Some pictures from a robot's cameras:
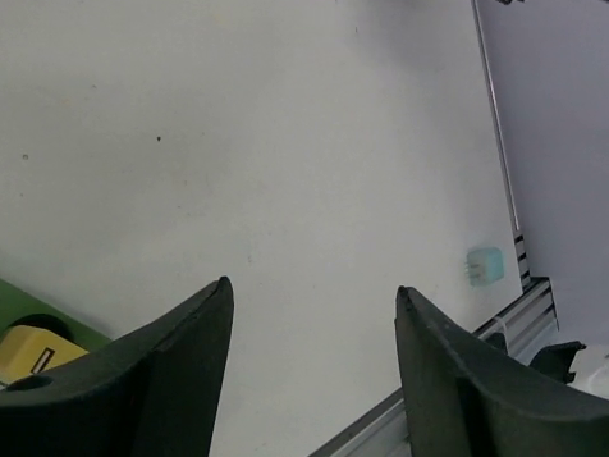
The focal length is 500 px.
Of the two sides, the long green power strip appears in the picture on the left.
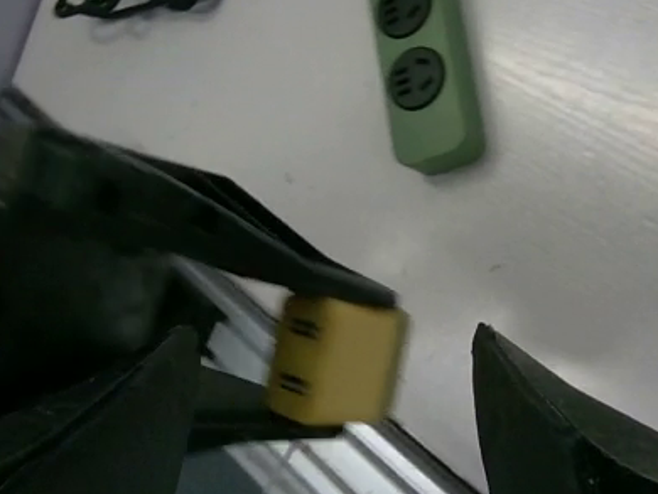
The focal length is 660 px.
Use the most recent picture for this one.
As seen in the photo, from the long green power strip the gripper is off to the left.
